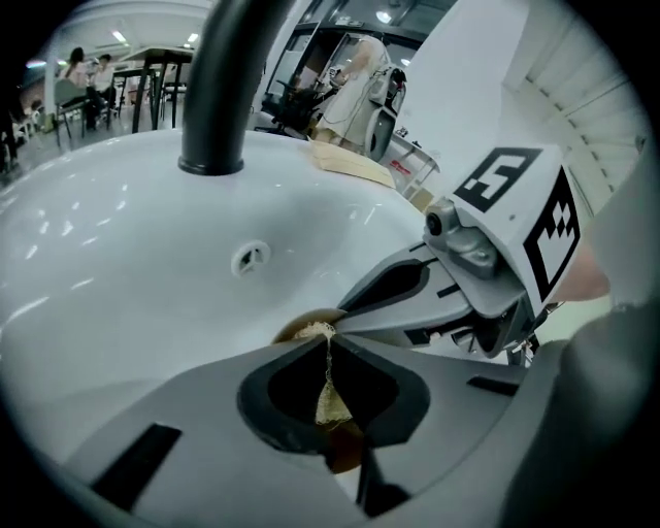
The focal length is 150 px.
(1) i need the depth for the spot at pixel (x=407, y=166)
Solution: 1.516 m
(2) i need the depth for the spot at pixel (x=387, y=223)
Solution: 0.201 m
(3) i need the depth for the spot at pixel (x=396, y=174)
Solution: 1.328 m
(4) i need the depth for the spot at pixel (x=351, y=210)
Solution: 0.172 m
